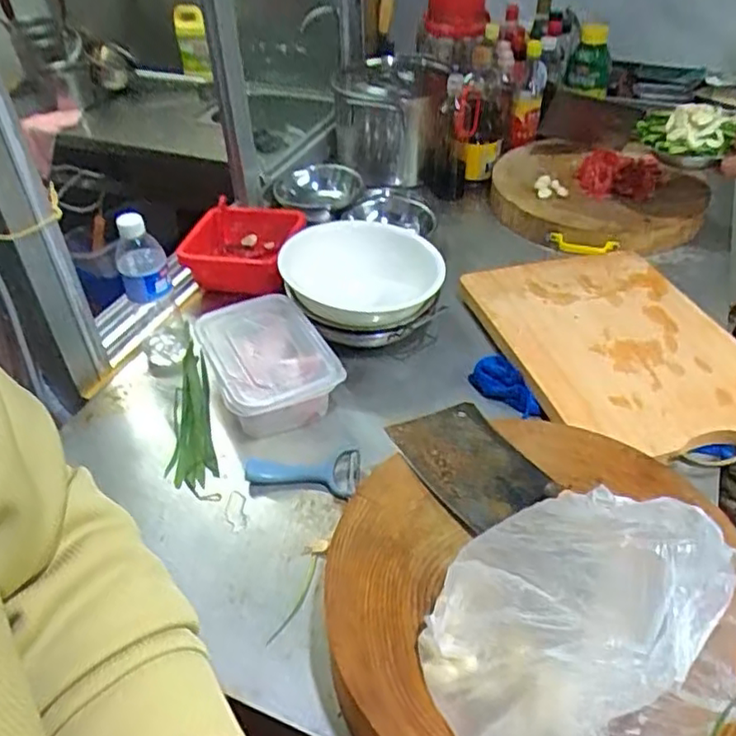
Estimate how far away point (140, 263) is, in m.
0.823
